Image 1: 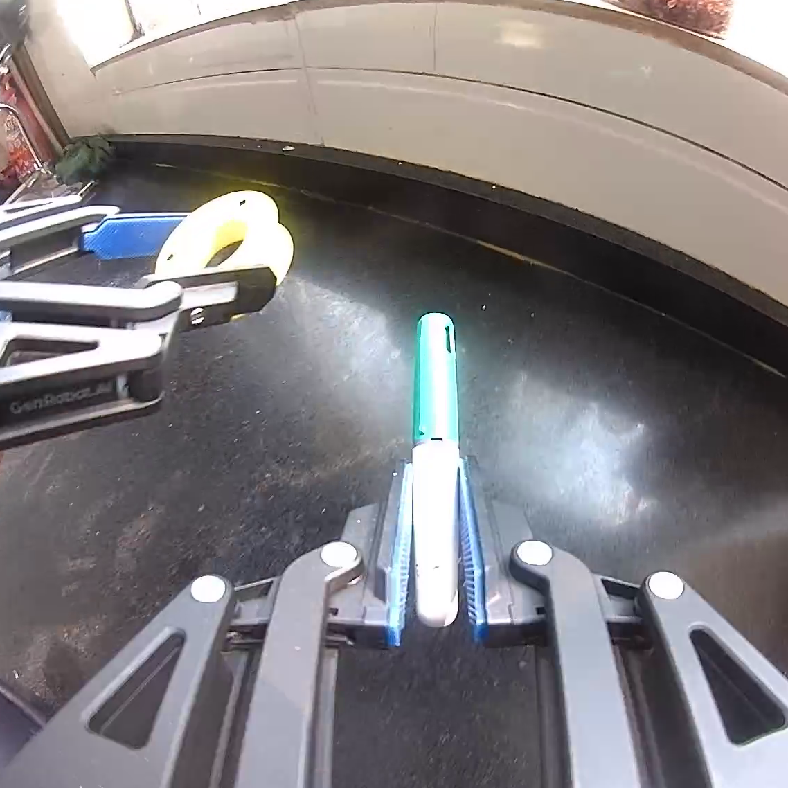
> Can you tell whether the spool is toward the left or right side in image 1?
left
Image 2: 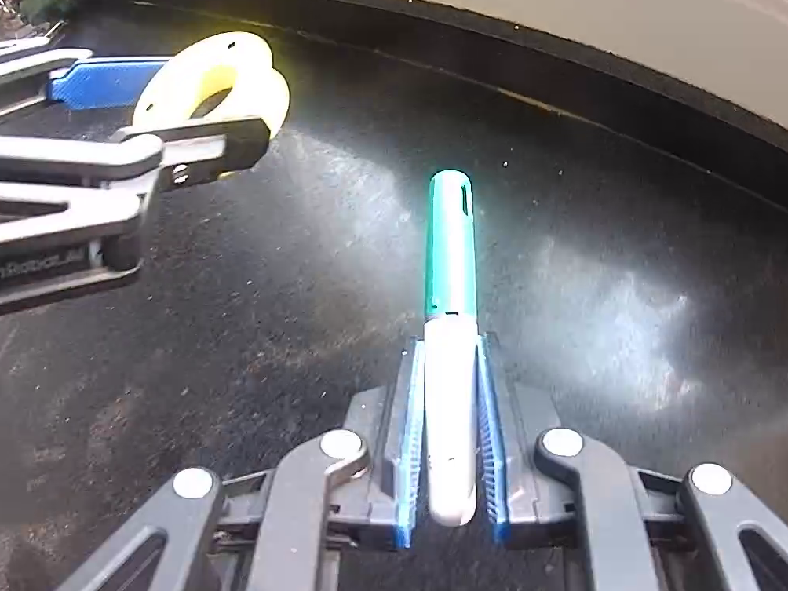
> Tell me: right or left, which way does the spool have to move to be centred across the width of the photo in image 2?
right
